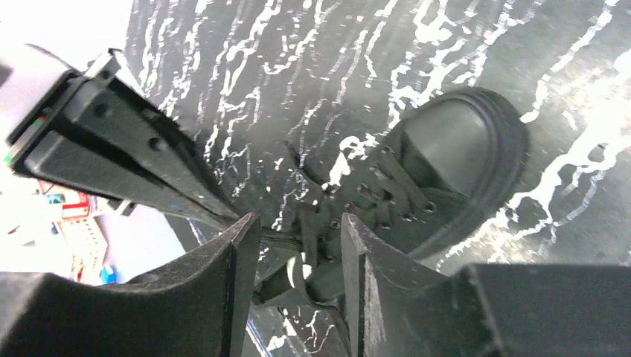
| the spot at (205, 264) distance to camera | 3.3 inches. |
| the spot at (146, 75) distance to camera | 22.8 inches. |
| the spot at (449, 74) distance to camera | 9.1 inches. |
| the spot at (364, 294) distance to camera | 3.7 inches. |
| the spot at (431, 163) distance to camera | 7.8 inches. |
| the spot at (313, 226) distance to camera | 9.9 inches. |
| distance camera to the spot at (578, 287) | 1.3 inches. |
